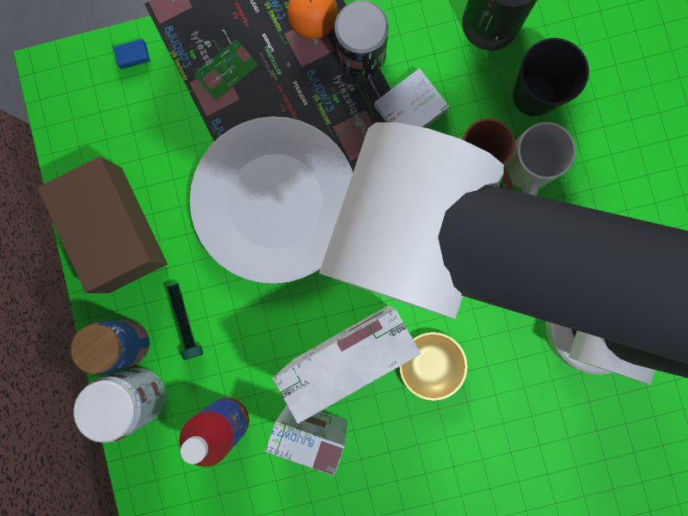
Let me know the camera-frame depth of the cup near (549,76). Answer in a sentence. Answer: The distance between the lens and the cup near (549,76) is 0.989 metres.
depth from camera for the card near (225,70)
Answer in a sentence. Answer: In this image, the depth of the card near (225,70) is roughly 1.019 metres.
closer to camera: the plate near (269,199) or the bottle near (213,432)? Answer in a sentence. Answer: Of the bottle near (213,432) and the plate near (269,199), the one nearer the lens is the bottle.
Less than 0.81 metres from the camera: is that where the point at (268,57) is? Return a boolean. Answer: false
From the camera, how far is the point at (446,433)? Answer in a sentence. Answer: The distance between the lens and the point at (446,433) is 0.979 metres.
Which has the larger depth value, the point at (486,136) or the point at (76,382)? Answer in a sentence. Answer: Of the point at (486,136) and the point at (76,382), the camera is farther from the point at (76,382).
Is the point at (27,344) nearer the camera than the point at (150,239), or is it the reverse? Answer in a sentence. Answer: Looking at the point at (27,344) and the point at (150,239), the camera sits closer to the point at (150,239).
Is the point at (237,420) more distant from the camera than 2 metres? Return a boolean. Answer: false
